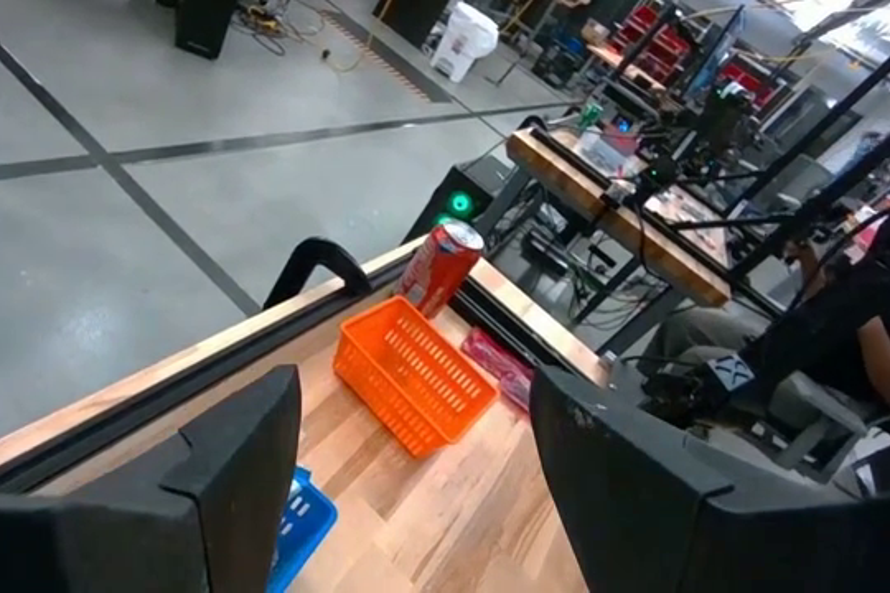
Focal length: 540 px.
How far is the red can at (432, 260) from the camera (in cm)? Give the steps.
Physical size ≈ 6.4 cm
Edges: (417, 250), (461, 280)
Size in pixels = √((461 - 417)² + (280 - 250)²) = 53 px
Distance = focal length · physical size / size in pixels = 540 · 6.4 / 53 = 65.2 cm
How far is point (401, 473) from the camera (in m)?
0.494
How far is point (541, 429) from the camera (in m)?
0.100
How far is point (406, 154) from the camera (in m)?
3.469
